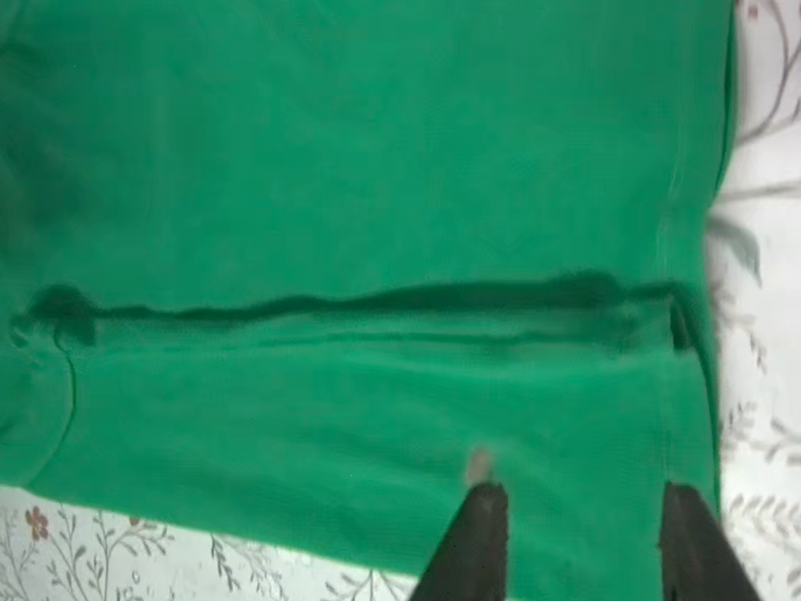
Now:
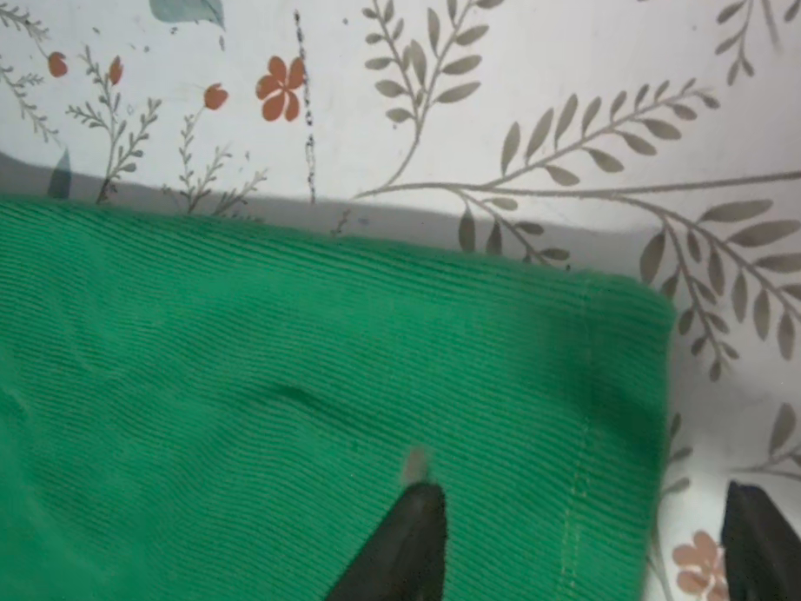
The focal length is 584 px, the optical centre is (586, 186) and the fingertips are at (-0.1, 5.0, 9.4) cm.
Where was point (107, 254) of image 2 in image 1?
out of view
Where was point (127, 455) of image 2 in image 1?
[374, 60]
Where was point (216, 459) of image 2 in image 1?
[439, 24]
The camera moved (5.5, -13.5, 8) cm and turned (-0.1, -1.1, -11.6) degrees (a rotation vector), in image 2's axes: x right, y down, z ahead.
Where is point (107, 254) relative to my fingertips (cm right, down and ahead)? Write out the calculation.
Same point in image 1: out of view, so can't triangulate
Estimated depth ≈ 15.7 cm
Right of the camera = (x − centre x) × depth / focal length = (107 − 586) × 15.7 / 584 = -12.9 cm
Down from the camera = (y − centre y) × depth / focal length = (254 − 186) × 15.7 / 584 = 1.8 cm
Offset = (right, down, depth) − fingertips = (-12.9, 1.8, 15.7) − (-0.1, 5.0, 9.4) = (-12.8, -3.2, 6.3) cm
Between the fingers? no
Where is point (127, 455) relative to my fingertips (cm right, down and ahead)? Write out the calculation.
Same point in image 1: (374, 60)
Lens distortion: small
Without the rotation = (374, 60) rotated by (0.1, 1.1, 11.6) degrees = (416, 21)
Parallax in y = 21 − 455 = -434 px
Pixels from centre = 21 − 186 = -165 px
Depth = (focal length × move down − pixels from centre × move ahead) / parallax = (584 × (-13.5) − (-165) × 8) / (-434) = (-7884 − (-1320)) / (-434) = -6564 / (-434) = 15.1 cm
Right of the camera ≈ -11.9 cm
Down from the camera ≈ 6.5 cm
Offset = (right, down, depth) − fingertips = (-11.9, 6.5, 15.1) − (-0.1, 5.0, 9.4) = (-11.8, 1.5, 5.7) cm
Between the fingers? no
